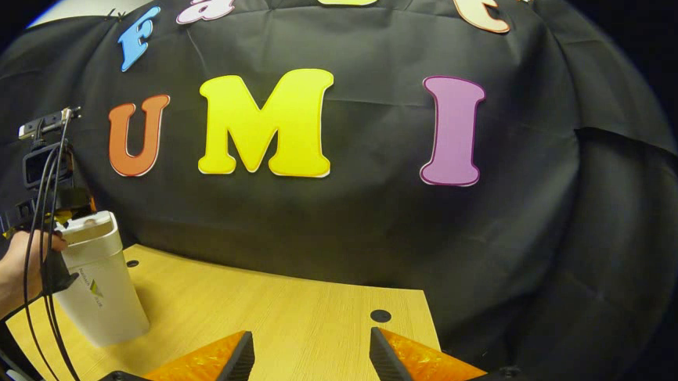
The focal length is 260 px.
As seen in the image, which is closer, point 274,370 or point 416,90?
point 274,370

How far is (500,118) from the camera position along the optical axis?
0.503 m

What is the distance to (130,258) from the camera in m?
0.647

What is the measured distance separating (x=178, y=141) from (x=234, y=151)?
0.632 feet

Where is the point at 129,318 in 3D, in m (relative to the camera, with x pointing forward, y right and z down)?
(0.311, -0.432, 0.286)

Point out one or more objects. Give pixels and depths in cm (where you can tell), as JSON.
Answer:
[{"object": "white garbage bin", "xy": [101, 291]}, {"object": "wooden table", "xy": [295, 342], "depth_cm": 42.6}]

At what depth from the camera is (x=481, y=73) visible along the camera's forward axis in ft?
1.641

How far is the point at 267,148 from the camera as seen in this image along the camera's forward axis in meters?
0.567

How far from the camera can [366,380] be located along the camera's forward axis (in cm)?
33.0

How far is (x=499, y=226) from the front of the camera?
542 millimetres

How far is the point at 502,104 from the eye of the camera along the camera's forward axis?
0.500m

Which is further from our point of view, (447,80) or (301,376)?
(447,80)

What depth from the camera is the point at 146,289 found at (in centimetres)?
50.4

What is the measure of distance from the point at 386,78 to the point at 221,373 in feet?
2.017

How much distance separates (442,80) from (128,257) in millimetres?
1171

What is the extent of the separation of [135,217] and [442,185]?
36.47 inches

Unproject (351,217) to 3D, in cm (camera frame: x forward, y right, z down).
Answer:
(58.6, 3.1, 7.3)

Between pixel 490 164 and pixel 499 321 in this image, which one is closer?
pixel 490 164
